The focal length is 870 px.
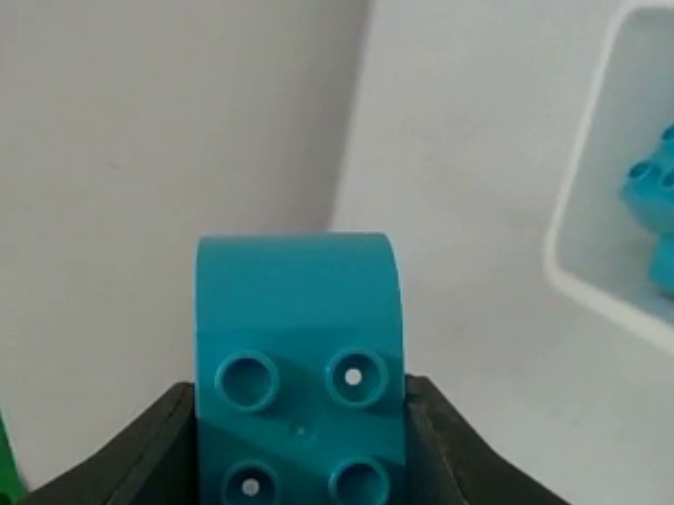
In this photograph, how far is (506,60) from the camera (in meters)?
0.464

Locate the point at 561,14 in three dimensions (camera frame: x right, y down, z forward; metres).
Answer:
(0.108, -0.114, 0.420)

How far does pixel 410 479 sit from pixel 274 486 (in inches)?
0.77

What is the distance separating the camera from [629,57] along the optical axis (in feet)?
0.906

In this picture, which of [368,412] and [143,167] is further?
[143,167]

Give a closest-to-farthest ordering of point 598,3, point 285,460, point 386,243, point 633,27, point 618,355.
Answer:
point 285,460 → point 386,243 → point 633,27 → point 618,355 → point 598,3

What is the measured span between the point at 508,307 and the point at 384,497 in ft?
1.019

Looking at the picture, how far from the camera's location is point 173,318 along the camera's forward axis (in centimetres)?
73.0

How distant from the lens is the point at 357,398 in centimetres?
12.8

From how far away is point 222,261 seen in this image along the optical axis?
0.451 ft

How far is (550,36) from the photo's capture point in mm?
425

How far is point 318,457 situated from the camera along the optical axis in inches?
4.93

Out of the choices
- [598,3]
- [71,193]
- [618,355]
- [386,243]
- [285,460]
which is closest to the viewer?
[285,460]

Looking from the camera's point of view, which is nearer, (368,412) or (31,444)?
(368,412)

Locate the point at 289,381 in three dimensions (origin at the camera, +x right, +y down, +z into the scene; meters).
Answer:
(-0.007, 0.019, 0.128)

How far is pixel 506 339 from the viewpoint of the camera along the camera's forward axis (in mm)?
421

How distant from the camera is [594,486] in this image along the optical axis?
0.343m

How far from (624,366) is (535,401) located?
0.063 meters

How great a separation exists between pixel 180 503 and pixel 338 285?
42 millimetres

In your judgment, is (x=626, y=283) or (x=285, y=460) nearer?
(x=285, y=460)

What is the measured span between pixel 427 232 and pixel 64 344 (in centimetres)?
34.3

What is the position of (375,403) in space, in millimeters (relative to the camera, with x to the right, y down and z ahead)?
(6, 22, 128)

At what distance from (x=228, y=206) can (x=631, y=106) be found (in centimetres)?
48.7
